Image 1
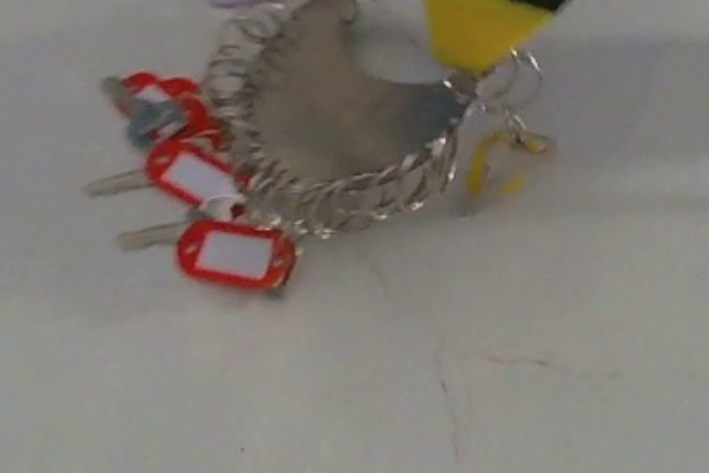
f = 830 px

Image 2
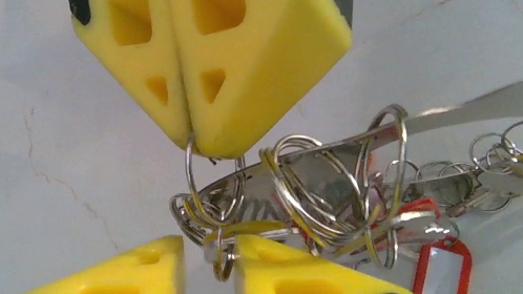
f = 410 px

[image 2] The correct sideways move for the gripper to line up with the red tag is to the right.
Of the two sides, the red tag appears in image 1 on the left.
